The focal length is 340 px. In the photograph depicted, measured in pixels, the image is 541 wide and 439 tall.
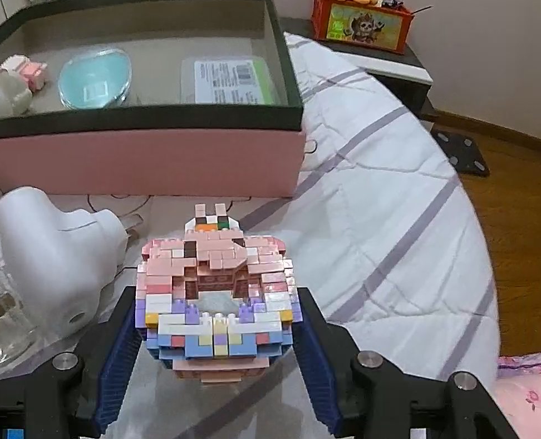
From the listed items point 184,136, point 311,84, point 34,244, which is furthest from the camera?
point 311,84

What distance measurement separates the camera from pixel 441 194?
0.20m

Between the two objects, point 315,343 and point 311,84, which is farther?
point 311,84

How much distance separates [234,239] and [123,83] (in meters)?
0.15

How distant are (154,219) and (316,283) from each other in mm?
89

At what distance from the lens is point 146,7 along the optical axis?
11.31 inches

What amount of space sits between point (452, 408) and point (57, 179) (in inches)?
8.05

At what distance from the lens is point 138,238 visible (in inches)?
6.47

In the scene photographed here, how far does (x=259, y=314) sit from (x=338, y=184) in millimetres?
120

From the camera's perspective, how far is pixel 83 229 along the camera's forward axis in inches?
5.01

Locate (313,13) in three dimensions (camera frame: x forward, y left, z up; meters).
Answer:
(1.080, -0.182, 0.741)

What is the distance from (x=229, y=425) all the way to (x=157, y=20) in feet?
1.17

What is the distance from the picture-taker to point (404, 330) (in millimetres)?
147

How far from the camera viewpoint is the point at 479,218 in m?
1.16

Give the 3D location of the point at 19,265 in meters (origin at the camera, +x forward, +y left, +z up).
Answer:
(0.106, 0.095, -0.019)

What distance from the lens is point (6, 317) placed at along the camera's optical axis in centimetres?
11.3

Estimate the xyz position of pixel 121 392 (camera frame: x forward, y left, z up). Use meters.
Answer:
(0.078, 0.038, -0.048)

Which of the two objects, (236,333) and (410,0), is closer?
(236,333)

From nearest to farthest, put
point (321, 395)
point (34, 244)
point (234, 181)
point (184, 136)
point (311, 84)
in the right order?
point (321, 395)
point (34, 244)
point (184, 136)
point (234, 181)
point (311, 84)

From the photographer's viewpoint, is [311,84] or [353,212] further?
[311,84]

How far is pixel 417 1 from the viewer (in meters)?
1.06

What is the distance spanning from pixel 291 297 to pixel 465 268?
12.5 cm

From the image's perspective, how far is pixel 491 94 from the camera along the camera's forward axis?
135.3cm
